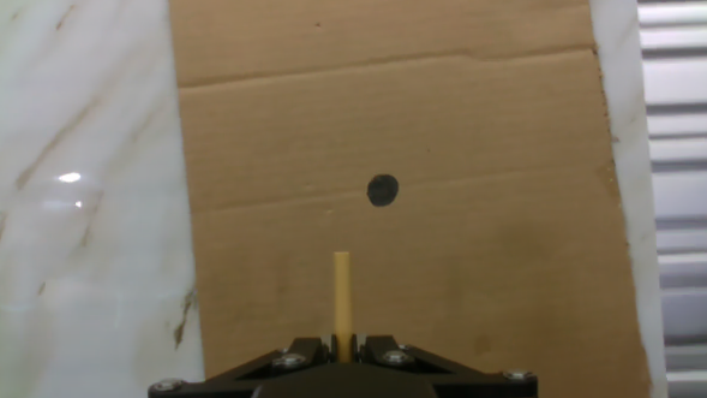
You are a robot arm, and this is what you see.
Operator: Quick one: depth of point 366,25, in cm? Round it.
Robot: about 37 centimeters
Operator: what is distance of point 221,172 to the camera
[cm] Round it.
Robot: about 37 centimeters
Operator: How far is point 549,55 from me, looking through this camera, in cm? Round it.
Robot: about 37 centimeters
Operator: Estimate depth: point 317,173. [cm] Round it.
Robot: about 37 centimeters
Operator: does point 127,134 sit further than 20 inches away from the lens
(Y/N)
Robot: N
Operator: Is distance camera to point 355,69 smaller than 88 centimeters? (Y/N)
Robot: Y
